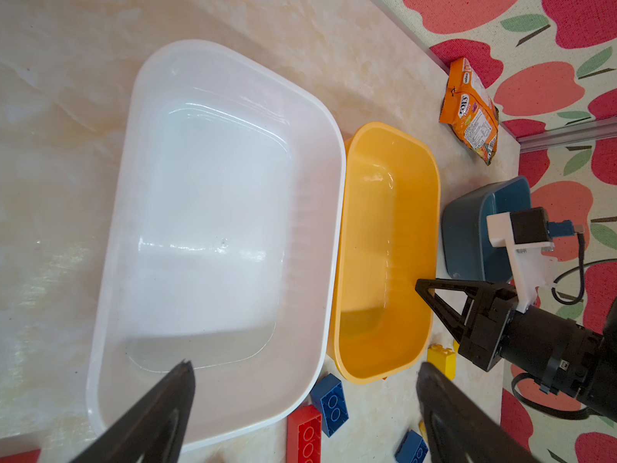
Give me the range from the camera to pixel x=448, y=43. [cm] The camera is 44.8 cm from pixel x=448, y=43.
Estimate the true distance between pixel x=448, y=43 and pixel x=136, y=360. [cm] About 60.1 cm apart.
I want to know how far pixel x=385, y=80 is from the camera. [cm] Estimated at 36.2 cm.
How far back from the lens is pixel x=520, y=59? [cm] 46.6 cm.
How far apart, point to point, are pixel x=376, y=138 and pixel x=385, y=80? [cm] Straight line: 13.9 cm.
